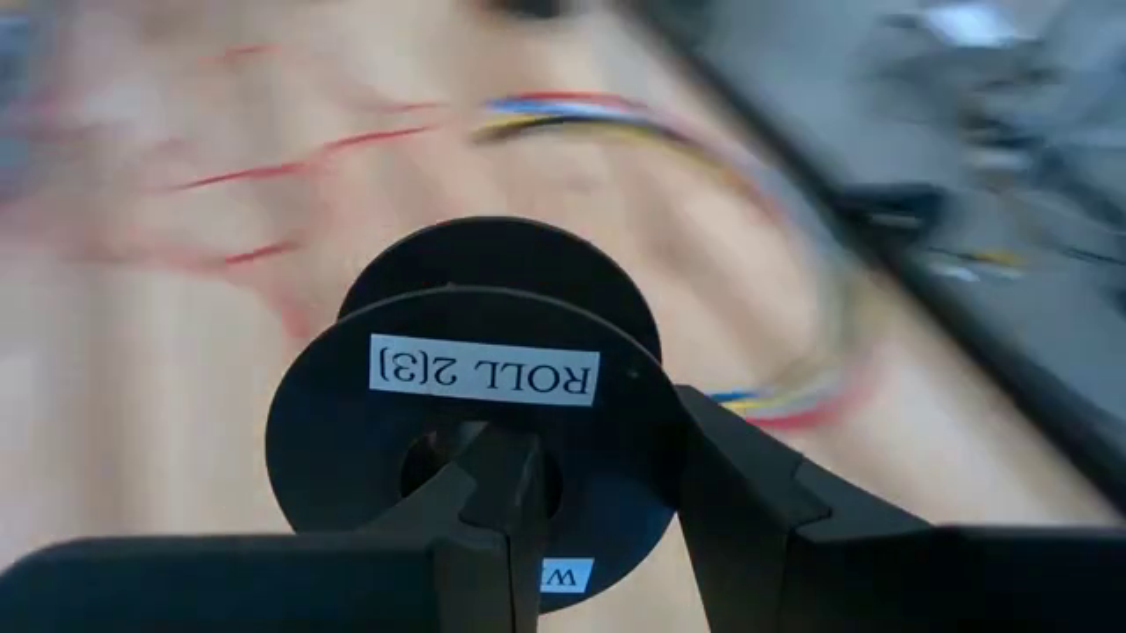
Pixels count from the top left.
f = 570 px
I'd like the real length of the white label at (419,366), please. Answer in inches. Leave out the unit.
1.4
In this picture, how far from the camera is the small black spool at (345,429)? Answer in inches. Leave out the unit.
3.5
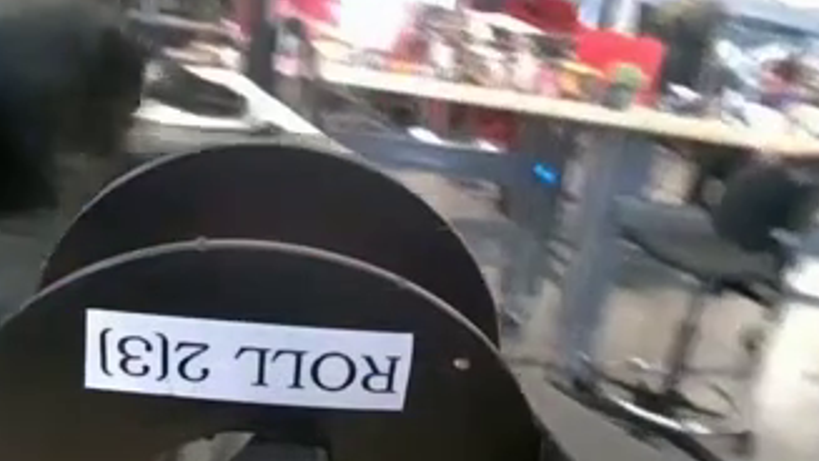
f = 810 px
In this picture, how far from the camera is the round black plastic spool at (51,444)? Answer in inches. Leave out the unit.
3.5
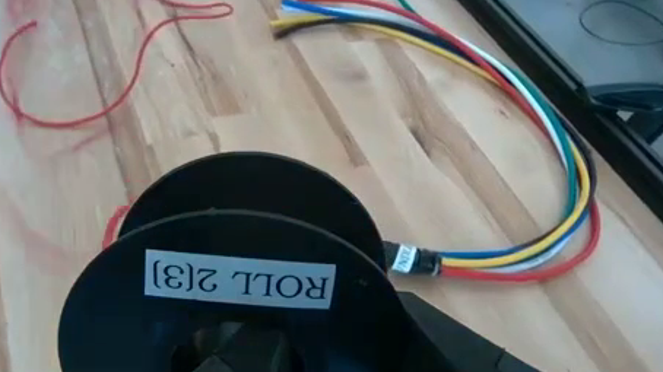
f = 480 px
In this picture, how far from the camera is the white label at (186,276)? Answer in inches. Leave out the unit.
3.4
